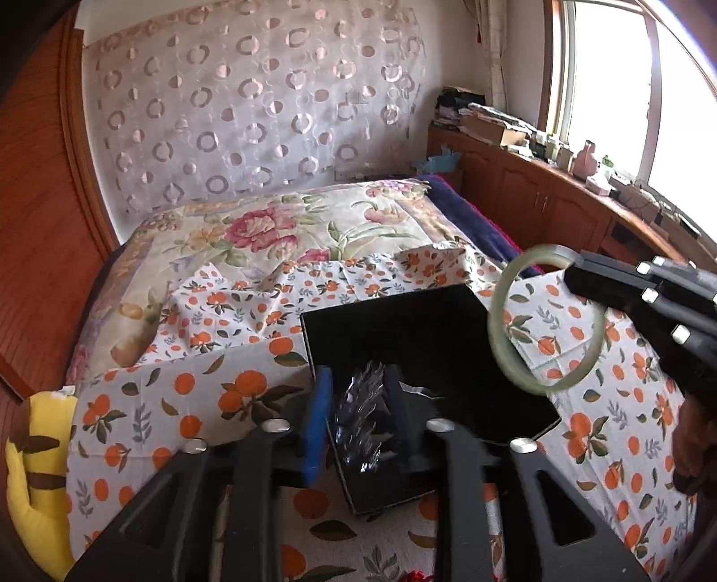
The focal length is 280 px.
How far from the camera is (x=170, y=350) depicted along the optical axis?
0.425 m

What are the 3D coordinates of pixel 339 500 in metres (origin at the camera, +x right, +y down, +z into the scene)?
(-0.012, 0.122, 0.140)

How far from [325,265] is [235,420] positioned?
23.71 inches

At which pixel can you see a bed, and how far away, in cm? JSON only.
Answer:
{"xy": [188, 251], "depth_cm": 81.5}

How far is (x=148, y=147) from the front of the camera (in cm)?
119.4

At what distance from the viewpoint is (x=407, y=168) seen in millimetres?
1913

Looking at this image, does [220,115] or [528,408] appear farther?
[220,115]

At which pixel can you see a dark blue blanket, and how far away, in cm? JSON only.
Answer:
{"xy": [475, 220], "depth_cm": 98.4}

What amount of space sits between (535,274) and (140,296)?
1194 millimetres

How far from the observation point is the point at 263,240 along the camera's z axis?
86.7 centimetres

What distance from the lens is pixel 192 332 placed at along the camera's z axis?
466mm

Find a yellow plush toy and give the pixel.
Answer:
[36, 475]

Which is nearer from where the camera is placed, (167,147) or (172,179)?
(167,147)

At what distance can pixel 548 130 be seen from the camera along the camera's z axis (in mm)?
1212

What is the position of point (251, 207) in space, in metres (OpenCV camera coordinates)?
(-0.449, -0.409, 1.049)

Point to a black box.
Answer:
(430, 331)

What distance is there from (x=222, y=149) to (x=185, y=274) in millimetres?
1238

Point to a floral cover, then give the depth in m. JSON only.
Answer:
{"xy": [287, 224], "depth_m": 0.930}

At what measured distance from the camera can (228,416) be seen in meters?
0.179

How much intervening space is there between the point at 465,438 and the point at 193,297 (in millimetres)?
612

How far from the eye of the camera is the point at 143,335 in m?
0.512
